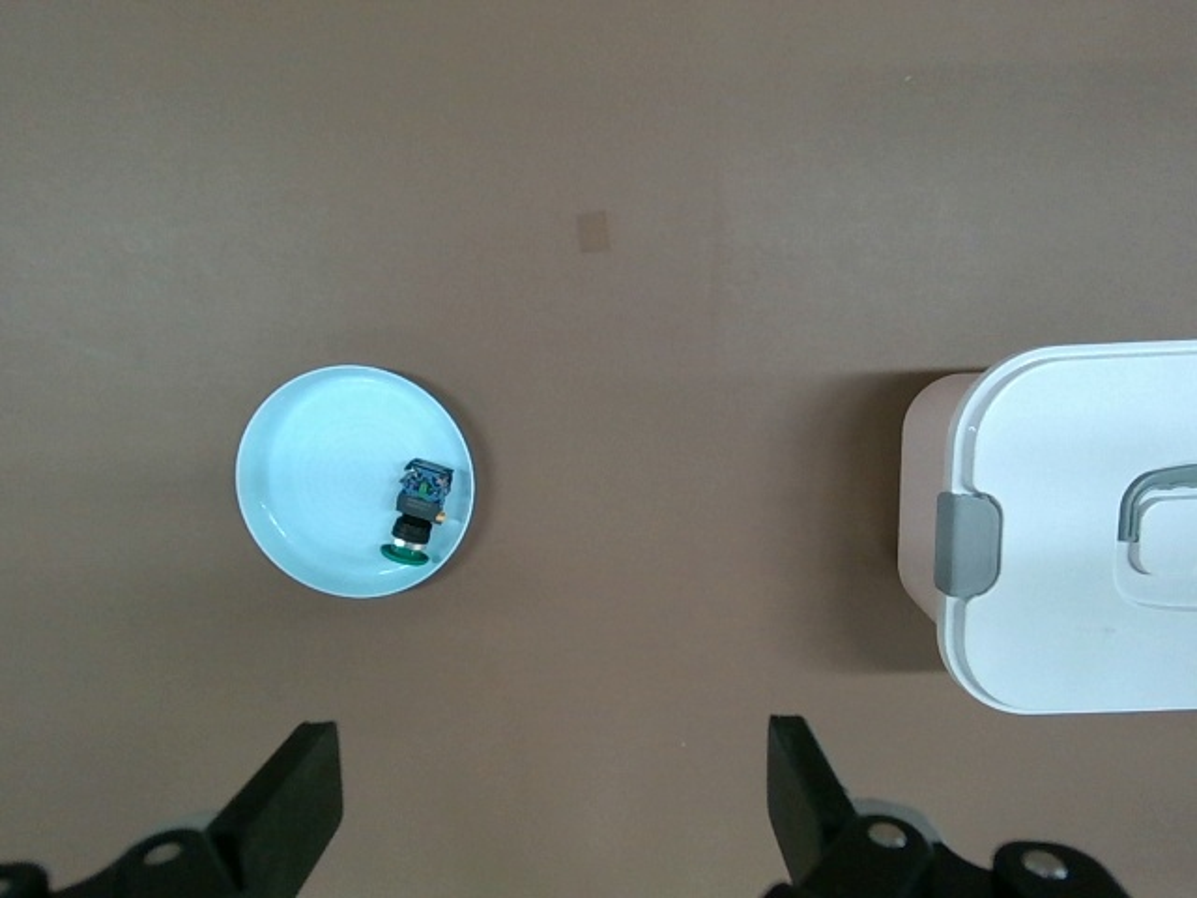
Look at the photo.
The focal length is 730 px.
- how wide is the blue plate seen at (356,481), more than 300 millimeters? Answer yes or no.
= No.
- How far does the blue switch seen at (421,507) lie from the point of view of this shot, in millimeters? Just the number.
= 554
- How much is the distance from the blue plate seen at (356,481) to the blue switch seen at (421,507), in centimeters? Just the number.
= 6.7
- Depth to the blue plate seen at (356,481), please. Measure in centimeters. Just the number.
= 57.9
